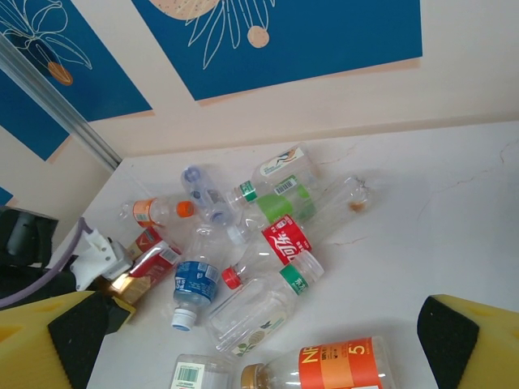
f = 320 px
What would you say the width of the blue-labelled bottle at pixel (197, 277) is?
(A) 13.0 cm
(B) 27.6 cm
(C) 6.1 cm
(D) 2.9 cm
C
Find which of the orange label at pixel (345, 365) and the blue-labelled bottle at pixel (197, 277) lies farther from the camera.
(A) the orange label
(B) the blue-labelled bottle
B
